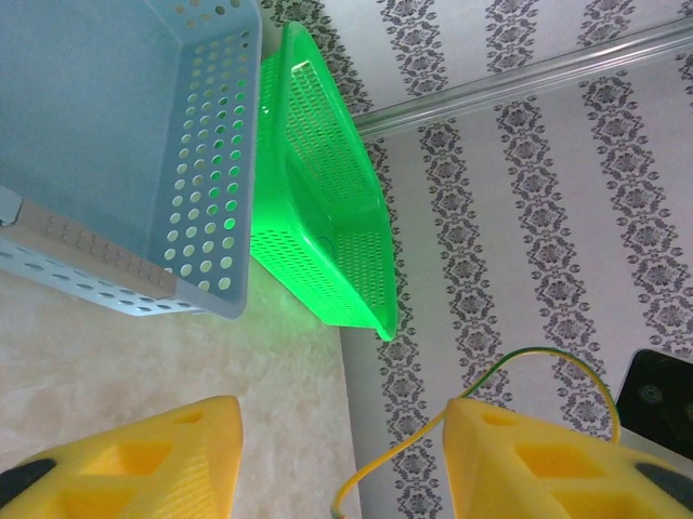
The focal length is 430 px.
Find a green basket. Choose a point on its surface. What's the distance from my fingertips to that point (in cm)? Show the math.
Where the fingertips would meet: at (342, 418), depth ≈ 9.4 cm
Green basket: at (301, 134), depth ≈ 56.8 cm
Ahead = object depth − fingertip depth = 56.8 − 9.4 = 47.4 cm
Right of the fingertips ≈ -5.1 cm
Down from the fingertips ≈ -20.6 cm
Total distance = √(ahead² + right² + down²) = √(47.4² + (-5.1)² + (-20.6)²) = 51.9 cm
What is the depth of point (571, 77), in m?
0.688
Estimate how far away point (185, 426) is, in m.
0.076
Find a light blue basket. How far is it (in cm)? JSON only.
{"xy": [128, 96], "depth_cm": 31.6}
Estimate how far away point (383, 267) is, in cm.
66.1
